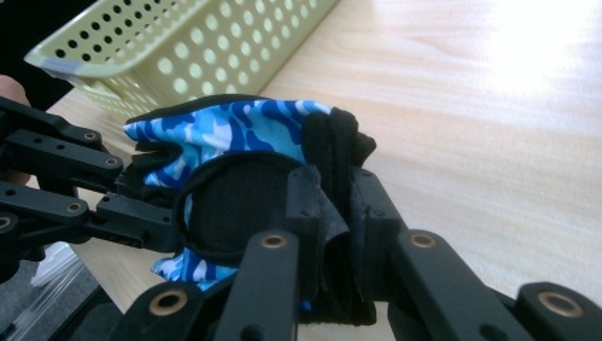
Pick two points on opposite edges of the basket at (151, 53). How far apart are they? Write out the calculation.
Real size ~ 23.6 cm
Opposite edges: (26, 58), (287, 58)
Apparent size = 287 - 26 = 261 px
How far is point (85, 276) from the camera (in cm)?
115.8
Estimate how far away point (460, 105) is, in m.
0.177
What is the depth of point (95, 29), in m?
0.327
